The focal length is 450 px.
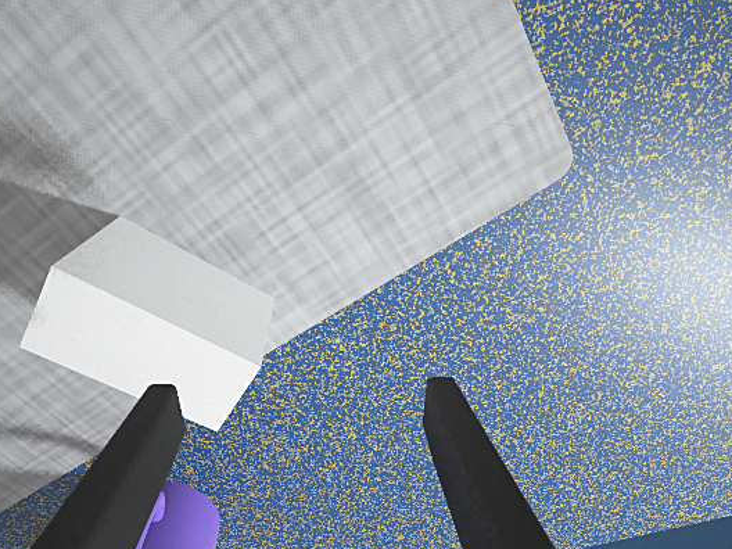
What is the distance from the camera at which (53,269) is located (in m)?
0.166

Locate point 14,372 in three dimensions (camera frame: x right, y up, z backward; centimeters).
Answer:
(-21.3, -5.9, -25.6)

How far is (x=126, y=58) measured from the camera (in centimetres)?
19.9

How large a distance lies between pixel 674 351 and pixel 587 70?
186mm

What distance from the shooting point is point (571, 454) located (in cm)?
32.7

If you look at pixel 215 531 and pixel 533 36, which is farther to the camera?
pixel 215 531

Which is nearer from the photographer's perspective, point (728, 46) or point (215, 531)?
point (728, 46)

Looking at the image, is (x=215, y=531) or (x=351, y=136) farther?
(x=215, y=531)

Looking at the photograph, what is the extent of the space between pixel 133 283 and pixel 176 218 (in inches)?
2.12

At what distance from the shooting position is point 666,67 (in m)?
0.227

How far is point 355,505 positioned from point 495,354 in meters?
0.158

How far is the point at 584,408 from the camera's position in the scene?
0.310 m

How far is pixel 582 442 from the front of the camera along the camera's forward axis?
323mm

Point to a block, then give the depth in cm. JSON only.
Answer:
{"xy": [151, 320], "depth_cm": 17.8}

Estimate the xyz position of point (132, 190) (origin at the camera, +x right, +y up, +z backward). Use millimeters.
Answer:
(-118, 42, -222)

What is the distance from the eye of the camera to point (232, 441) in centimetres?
29.5

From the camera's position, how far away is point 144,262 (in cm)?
20.4

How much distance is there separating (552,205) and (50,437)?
13.35 inches
